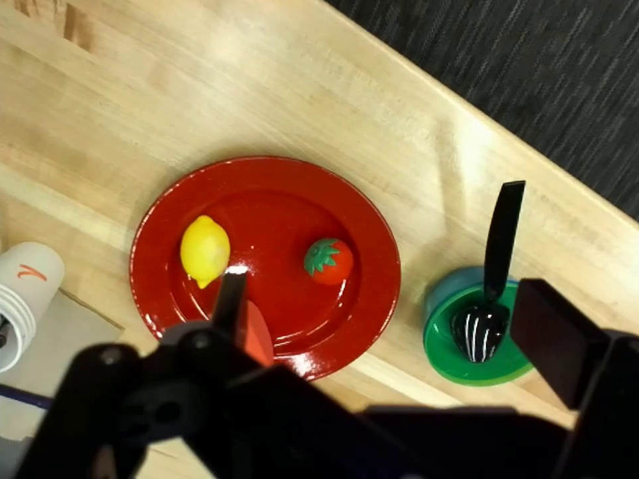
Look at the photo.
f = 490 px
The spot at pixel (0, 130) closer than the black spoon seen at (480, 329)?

Yes.

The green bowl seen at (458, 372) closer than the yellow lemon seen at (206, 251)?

No.

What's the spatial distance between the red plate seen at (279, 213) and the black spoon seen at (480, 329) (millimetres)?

224 mm

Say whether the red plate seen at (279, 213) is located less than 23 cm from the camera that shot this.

No.

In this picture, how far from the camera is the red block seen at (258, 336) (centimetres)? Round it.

Its depth is about 47 cm.

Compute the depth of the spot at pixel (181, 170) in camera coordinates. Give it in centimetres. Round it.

That's 43 cm.

